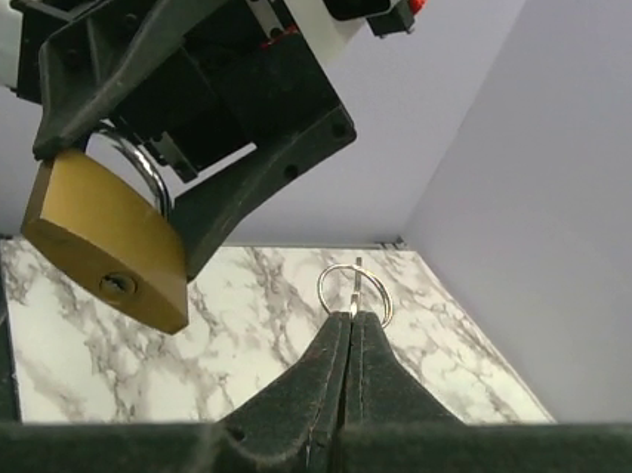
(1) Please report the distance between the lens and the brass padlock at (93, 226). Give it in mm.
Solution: 188 millimeters
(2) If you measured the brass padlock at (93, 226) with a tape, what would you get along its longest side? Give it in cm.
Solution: 6.5 centimeters
